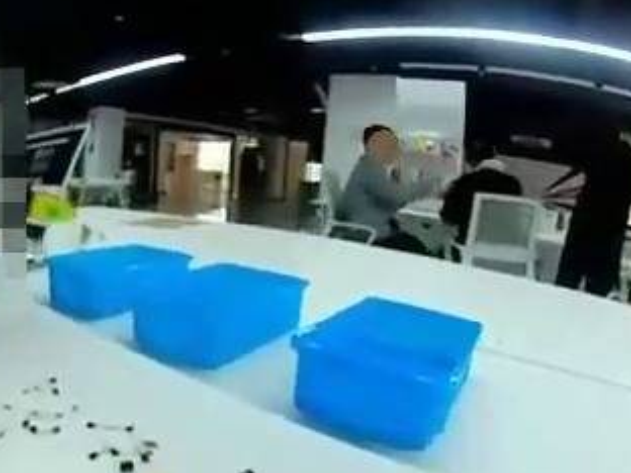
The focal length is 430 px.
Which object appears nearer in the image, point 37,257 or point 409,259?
point 37,257

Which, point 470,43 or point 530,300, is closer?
point 530,300

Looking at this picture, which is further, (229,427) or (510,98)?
(510,98)

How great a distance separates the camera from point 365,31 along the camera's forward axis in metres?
3.759

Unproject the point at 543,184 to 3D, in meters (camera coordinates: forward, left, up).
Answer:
(4.372, -2.613, 0.653)

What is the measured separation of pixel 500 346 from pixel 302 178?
437.3 centimetres

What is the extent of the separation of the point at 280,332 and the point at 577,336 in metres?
0.456

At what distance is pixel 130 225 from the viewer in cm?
117.3

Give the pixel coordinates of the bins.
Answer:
(387,366)

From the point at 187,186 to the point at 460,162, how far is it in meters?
2.863

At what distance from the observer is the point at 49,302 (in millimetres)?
454

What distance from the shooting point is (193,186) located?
453.5 centimetres

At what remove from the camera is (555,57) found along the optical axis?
12.318 feet

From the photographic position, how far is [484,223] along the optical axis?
239.1 centimetres

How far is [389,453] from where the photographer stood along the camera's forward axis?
0.252 m

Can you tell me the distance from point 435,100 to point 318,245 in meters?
3.493

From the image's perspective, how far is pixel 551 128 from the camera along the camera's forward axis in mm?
4324

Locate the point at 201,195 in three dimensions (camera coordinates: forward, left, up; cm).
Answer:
(455.4, 123.7, 47.1)
